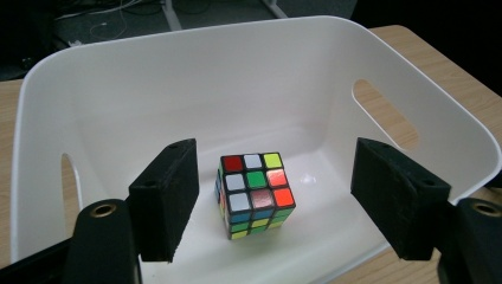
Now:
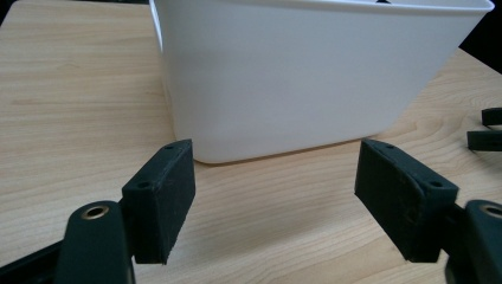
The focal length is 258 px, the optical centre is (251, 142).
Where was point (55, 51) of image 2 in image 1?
out of view
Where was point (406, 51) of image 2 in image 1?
hidden
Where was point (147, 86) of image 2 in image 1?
hidden
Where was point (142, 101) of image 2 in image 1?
hidden
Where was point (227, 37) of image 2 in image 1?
out of view
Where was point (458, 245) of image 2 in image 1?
on the gripper
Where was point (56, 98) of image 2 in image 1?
out of view
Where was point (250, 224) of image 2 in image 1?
out of view
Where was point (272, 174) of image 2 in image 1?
out of view
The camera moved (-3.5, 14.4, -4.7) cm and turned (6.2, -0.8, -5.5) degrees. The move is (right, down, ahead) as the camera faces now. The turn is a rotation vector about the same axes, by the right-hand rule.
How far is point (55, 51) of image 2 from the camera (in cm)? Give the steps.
In image 1: out of view, so can't triangulate
Estimated depth ≈ 30.0 cm
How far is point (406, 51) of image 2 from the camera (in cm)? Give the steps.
In image 1: hidden, so can't triangulate
Estimated depth ≈ 18.8 cm
